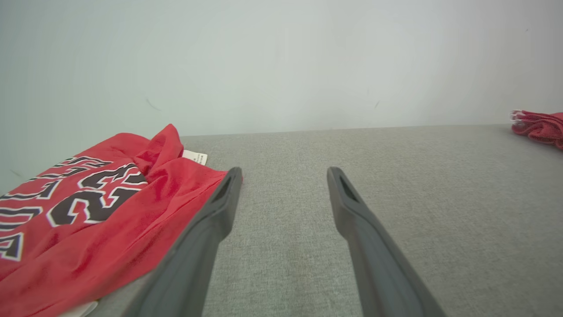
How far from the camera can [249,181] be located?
24.8cm

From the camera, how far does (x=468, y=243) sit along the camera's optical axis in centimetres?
17.2

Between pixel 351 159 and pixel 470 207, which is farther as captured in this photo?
pixel 351 159

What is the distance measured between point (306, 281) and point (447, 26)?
0.626m

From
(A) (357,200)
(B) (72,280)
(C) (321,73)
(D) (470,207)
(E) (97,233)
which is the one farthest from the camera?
(C) (321,73)

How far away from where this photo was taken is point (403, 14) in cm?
46.2

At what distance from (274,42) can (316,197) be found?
1.245 ft

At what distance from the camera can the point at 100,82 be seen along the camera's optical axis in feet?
1.544

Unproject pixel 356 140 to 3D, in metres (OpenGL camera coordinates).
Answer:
(0.120, 0.019, -0.341)

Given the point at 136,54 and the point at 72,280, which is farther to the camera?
the point at 136,54

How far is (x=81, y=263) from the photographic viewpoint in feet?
0.458

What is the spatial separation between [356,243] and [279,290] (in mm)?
104

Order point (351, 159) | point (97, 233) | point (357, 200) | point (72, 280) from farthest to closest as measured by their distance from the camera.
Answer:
1. point (351, 159)
2. point (97, 233)
3. point (72, 280)
4. point (357, 200)

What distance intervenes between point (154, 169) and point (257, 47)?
1.156 feet

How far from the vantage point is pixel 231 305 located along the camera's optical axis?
139 millimetres

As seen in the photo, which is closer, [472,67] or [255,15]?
[255,15]

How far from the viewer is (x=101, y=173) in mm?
231

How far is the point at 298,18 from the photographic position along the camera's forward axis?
45.0 cm

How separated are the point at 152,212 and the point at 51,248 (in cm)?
6.9

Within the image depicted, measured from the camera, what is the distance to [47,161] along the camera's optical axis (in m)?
0.543

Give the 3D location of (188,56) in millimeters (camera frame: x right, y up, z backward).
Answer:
(-202, 209, -464)

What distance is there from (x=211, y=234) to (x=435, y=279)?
16.6cm

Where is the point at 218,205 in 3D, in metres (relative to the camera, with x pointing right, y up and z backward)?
(-0.023, -0.020, -0.080)
